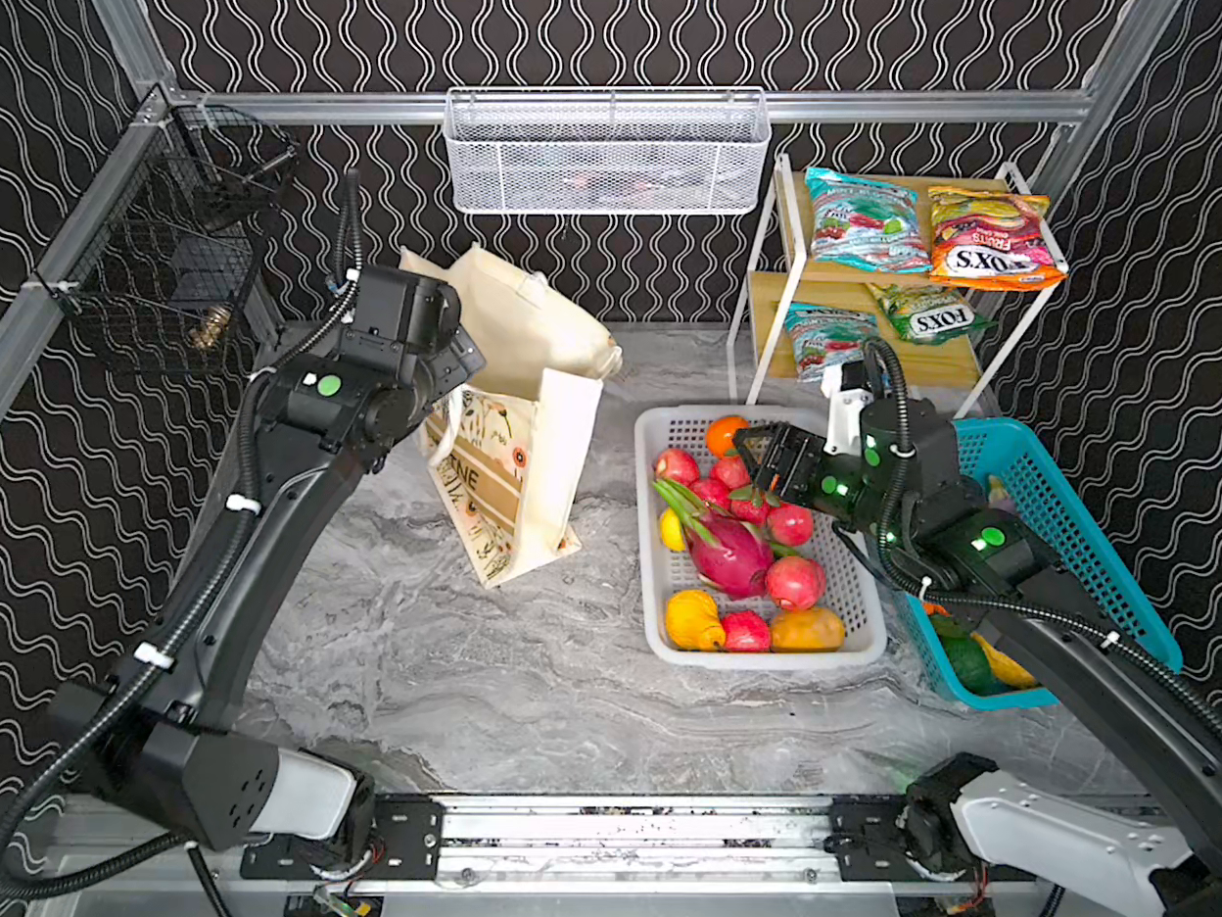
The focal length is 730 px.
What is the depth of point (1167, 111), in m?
0.84
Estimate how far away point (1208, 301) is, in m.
0.77
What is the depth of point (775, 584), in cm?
84.5
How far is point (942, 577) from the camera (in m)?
0.53
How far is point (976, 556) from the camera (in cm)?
52.2
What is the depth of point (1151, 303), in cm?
85.5
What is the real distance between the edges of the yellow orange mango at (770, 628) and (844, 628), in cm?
8.4
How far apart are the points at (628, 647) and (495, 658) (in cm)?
16.1
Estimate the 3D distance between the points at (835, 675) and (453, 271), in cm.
67.6
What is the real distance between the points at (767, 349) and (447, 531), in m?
0.48
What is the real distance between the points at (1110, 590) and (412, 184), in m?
1.04
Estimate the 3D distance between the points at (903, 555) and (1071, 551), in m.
0.50
